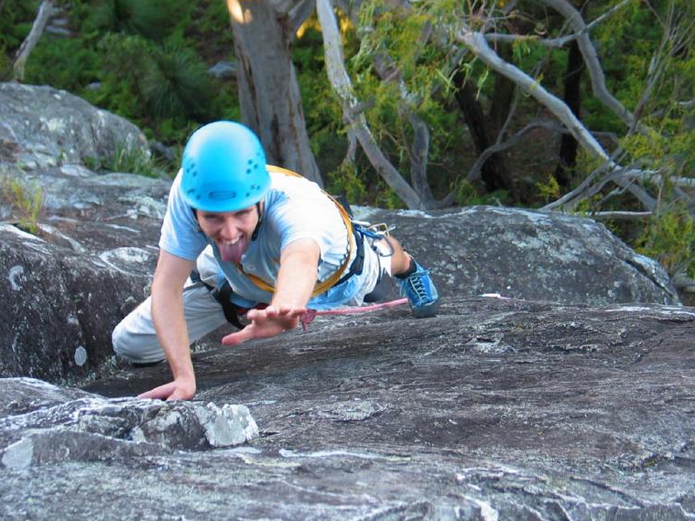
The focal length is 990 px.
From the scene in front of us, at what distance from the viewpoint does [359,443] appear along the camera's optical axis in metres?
2.49

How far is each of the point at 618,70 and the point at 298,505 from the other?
48.8 ft

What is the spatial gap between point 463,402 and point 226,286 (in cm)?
158

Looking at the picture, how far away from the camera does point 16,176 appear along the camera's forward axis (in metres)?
7.10

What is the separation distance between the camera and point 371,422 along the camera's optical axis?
2709 millimetres

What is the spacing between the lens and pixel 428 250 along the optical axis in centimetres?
668

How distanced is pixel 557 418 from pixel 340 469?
0.78 meters

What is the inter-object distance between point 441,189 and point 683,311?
10864 millimetres

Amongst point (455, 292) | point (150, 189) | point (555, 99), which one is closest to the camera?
point (455, 292)

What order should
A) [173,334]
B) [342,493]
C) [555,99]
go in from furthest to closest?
[555,99] → [173,334] → [342,493]

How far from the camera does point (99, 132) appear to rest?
9.71 metres

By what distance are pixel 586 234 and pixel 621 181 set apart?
3.56 metres

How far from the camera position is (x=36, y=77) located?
17300mm

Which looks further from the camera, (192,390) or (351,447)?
(192,390)

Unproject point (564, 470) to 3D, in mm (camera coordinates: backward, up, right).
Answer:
(-2250, -477, 494)

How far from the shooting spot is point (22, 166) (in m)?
7.95

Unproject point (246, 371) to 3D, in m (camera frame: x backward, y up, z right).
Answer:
(-3.87, -0.43, -0.39)

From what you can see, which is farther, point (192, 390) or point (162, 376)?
point (162, 376)

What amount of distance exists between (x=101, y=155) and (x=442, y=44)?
11.2ft

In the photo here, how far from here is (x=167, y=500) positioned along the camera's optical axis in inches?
73.8

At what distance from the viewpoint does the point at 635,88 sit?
1107 cm

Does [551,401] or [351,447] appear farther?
[551,401]

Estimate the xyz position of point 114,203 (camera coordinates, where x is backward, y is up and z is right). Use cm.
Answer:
(-721, 41, -170)
